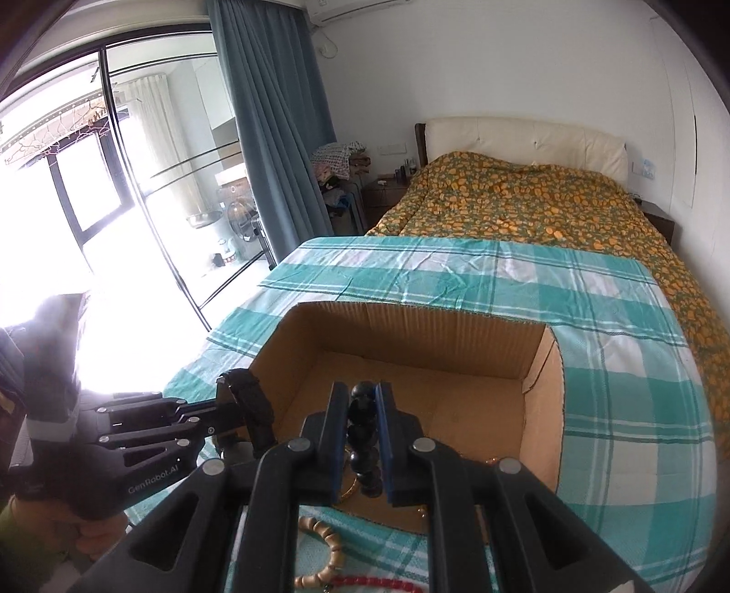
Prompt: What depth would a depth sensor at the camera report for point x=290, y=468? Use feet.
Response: 0.2

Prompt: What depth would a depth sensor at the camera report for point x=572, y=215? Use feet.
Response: 3.8

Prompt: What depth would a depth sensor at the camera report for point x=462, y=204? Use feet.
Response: 4.9

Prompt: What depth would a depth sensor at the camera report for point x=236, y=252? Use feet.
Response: 8.8

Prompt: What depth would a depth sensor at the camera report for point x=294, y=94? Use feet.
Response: 5.4

